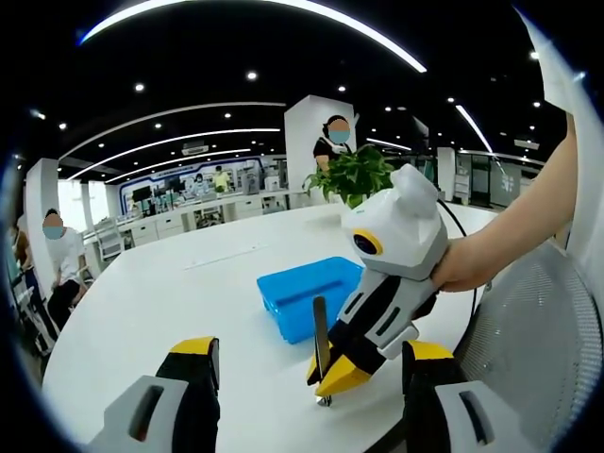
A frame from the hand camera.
Q: Let me know the depth of the spot at (276, 382). Measure in millimeters. No need to be exact. Just the number.
A: 181
Q: How far from the spot at (388, 184) is the spot at (187, 175) in millimeters? No need to be exact. Just the number.
A: 5502
Q: The spot at (197, 192) is less than 2000 mm from camera, true?
A: no
Q: Check which of the spot at (442, 330) and the spot at (479, 177) is farther from the camera.
A: spot at (479, 177)
Q: What distance is the spot at (163, 278) from the camera at in millimeters? No need to be exact. Just the number.
A: 423
Q: Give me the depth of the spot at (388, 184). Measure in millimeters. No need to be exact. Just the number.
A: 743
